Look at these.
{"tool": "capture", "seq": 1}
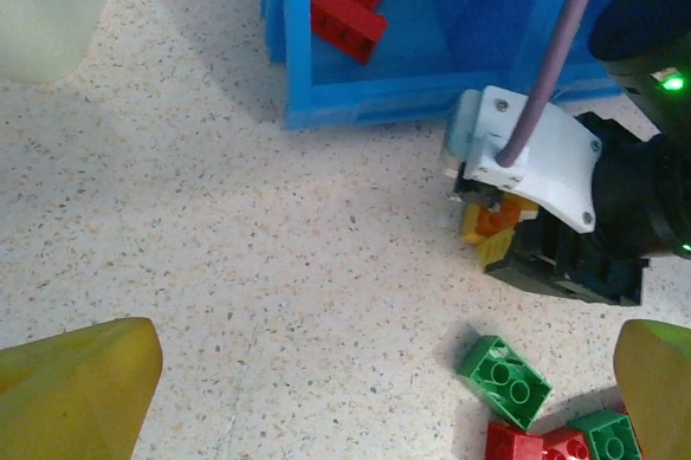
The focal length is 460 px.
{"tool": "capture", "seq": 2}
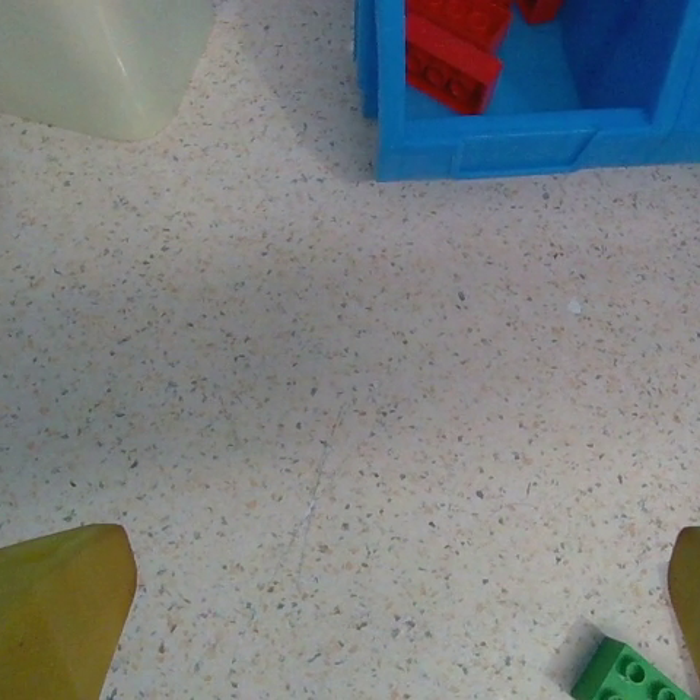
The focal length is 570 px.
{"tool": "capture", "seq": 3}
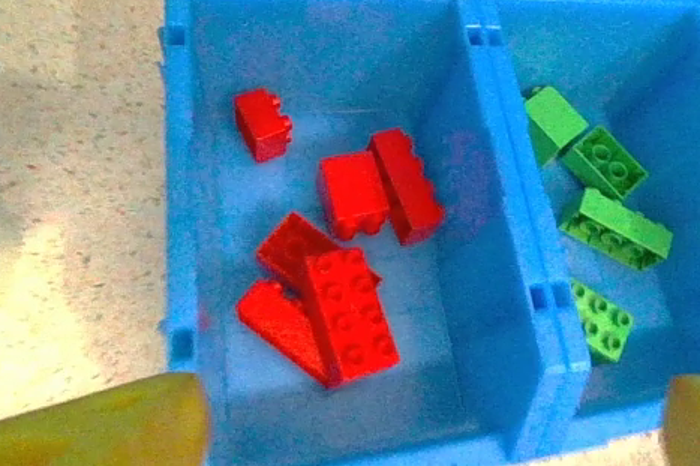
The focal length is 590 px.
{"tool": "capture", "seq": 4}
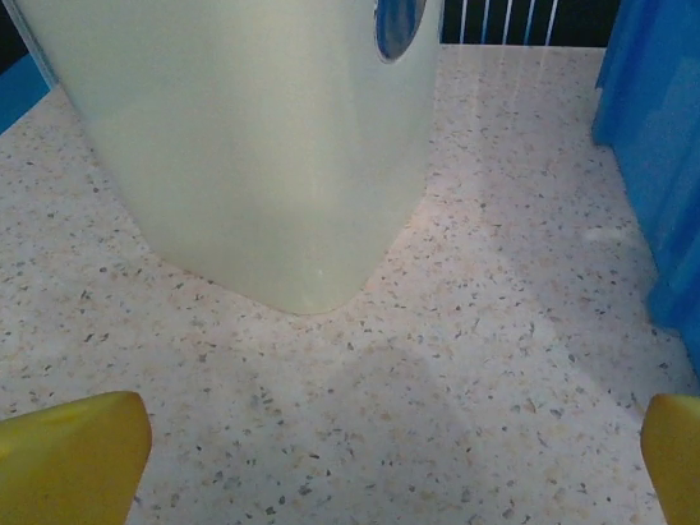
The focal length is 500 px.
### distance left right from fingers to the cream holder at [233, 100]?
Roughly 47mm left.

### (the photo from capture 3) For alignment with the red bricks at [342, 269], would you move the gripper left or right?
Should be left.

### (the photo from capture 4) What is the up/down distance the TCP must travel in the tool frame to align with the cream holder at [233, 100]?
Roughly 43mm up.

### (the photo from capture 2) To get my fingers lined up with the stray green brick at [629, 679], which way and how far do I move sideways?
That's 99mm right.

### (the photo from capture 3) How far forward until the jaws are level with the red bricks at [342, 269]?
It's 178mm.

